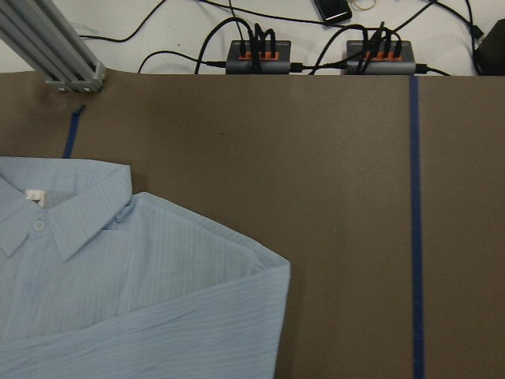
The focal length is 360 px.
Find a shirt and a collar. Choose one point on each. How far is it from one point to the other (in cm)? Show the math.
Shirt: pixel (123, 284), depth ≈ 38.6 cm
Collar: pixel (100, 185), depth ≈ 42.1 cm
Offset in the image plane ≈ 11.3 cm
Depth offset = 42.1 − 38.6 = 3.5 cm
Straight-line distance = √(offset in the image plane² + depth offset²) = √(11.3² + 3.5²) = 11.8 cm
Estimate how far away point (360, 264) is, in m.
0.369
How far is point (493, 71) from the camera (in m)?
0.503
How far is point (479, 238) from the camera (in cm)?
36.5
